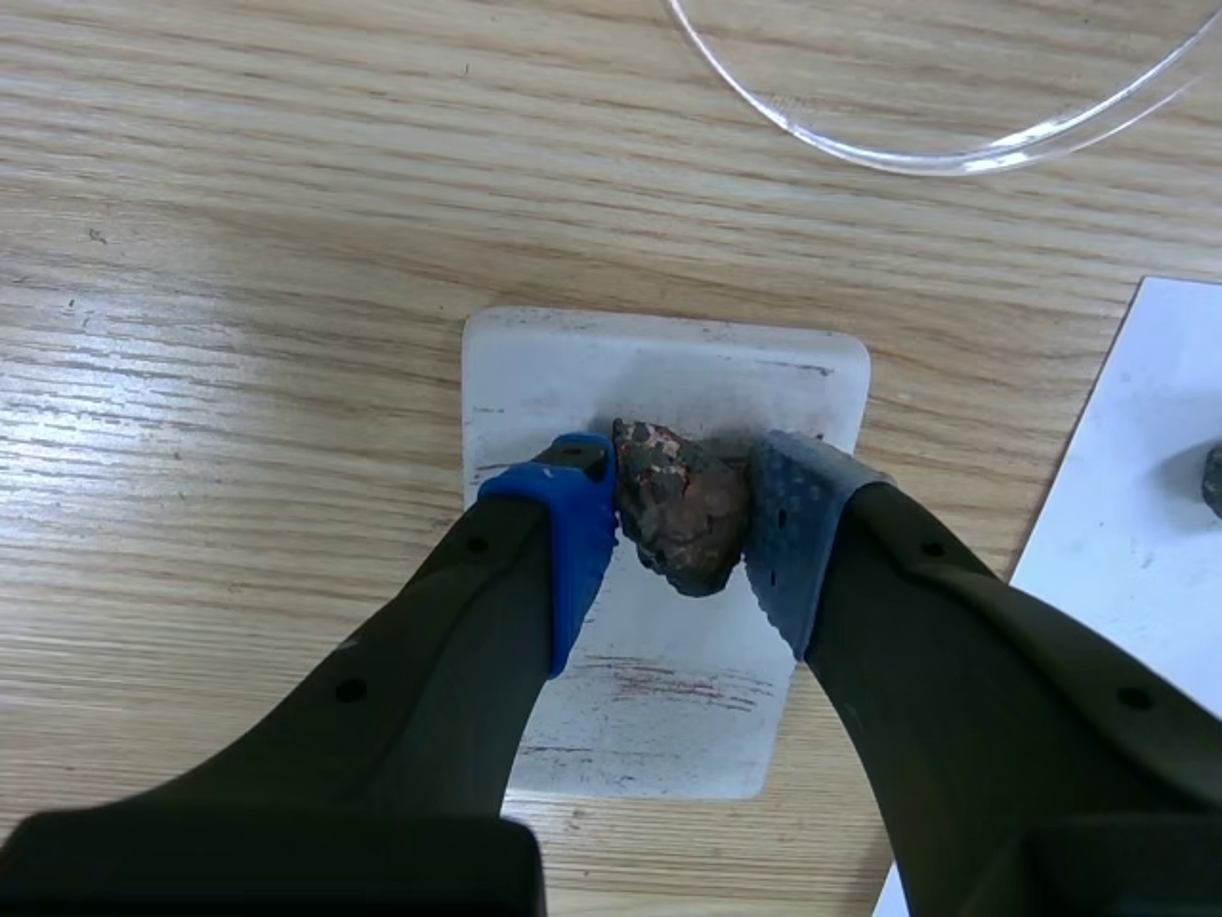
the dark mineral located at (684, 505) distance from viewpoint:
12.8 centimeters
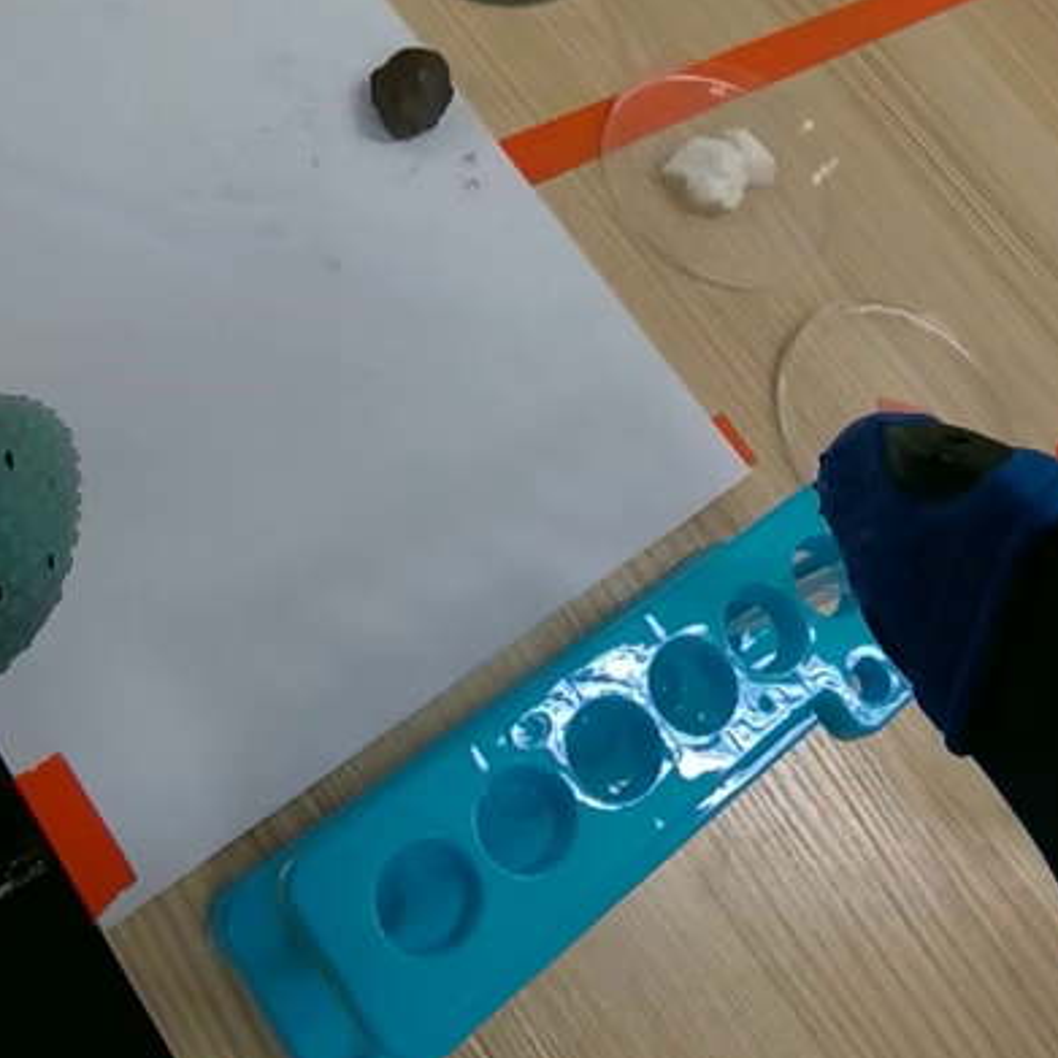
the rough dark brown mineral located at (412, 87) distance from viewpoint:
32.6 centimeters
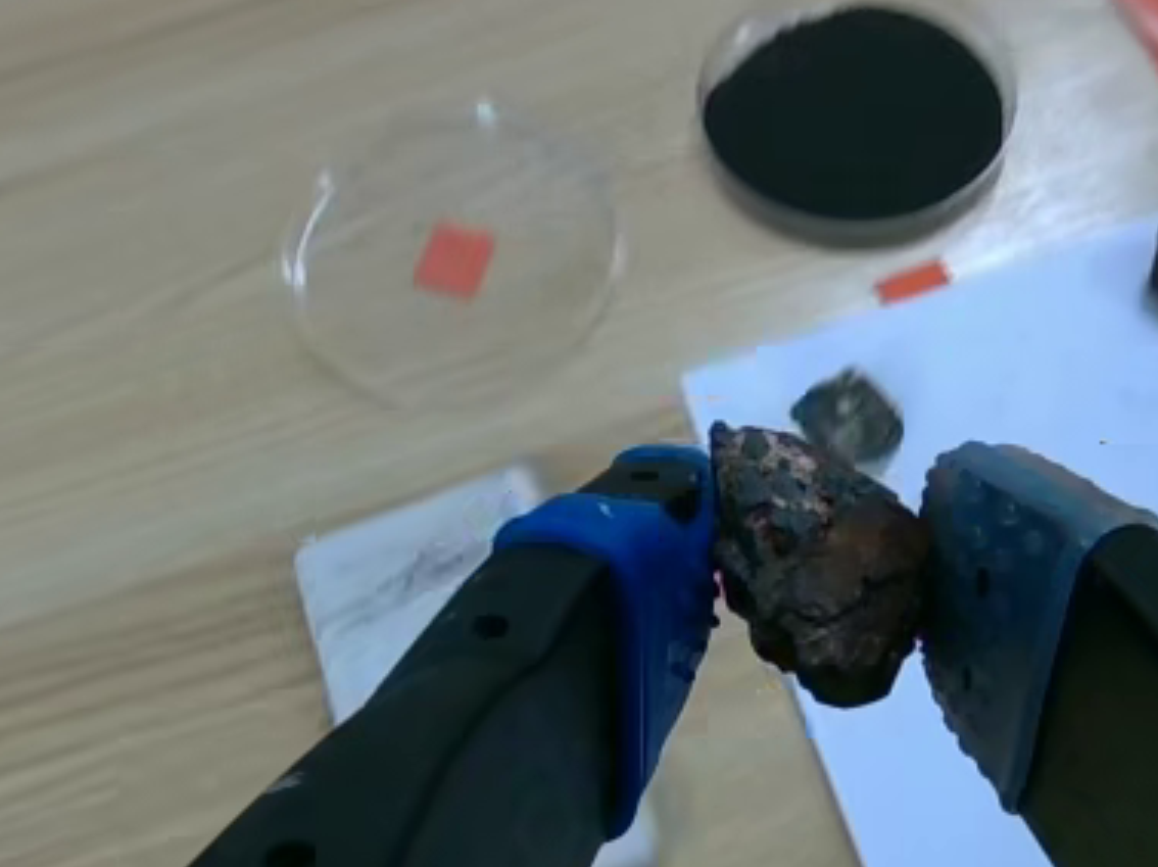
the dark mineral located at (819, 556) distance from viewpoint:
13.1 centimeters
